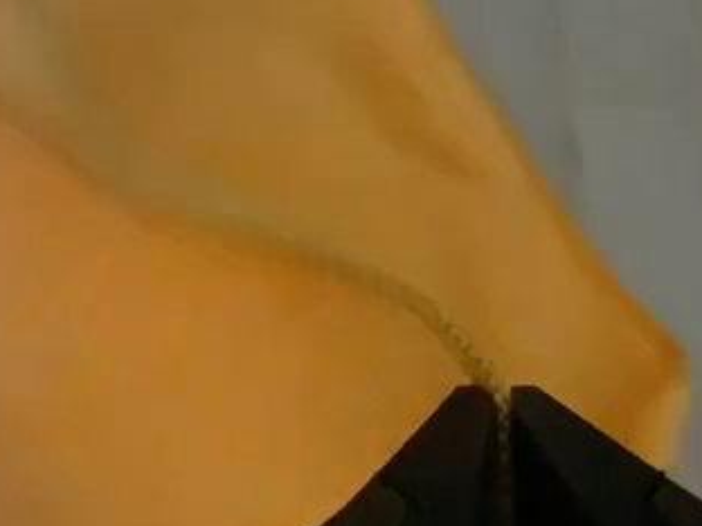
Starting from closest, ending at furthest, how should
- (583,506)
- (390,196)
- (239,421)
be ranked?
(583,506), (239,421), (390,196)

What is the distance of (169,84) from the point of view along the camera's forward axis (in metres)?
0.212

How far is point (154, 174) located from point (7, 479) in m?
0.083

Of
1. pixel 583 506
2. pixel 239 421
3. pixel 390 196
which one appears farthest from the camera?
pixel 390 196

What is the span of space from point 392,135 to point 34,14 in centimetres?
10.3

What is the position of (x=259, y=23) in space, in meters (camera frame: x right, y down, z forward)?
(-0.026, -0.070, 0.221)

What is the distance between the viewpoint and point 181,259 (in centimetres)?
19.6

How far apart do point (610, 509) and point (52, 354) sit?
0.512ft

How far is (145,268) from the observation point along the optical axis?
195mm

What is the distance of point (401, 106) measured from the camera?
0.708ft

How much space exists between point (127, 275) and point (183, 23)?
76 millimetres

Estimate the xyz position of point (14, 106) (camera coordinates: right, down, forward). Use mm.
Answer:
(-87, -41, 205)

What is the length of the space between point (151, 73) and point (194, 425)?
99 millimetres

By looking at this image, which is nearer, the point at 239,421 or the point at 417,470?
the point at 417,470

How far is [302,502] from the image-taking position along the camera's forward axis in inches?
7.06

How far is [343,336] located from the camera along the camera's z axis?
194 millimetres

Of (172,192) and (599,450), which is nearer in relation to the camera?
(599,450)

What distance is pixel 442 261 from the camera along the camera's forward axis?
0.662 feet

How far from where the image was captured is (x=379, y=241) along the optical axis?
20.2 cm

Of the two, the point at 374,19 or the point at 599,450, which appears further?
the point at 374,19

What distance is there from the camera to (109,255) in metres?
0.195

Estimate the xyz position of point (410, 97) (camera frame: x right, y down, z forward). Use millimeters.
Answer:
(18, -49, 217)

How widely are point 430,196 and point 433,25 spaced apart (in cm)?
5.6
